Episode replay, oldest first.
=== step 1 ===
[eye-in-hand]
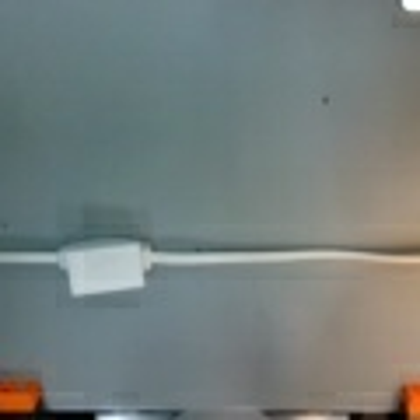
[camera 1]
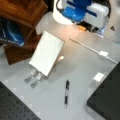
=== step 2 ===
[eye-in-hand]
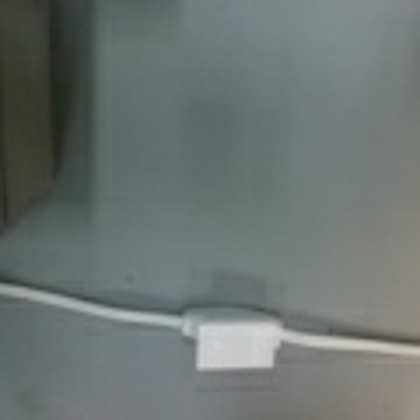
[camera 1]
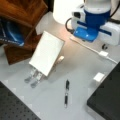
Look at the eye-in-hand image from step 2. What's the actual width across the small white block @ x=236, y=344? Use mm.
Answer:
33 mm
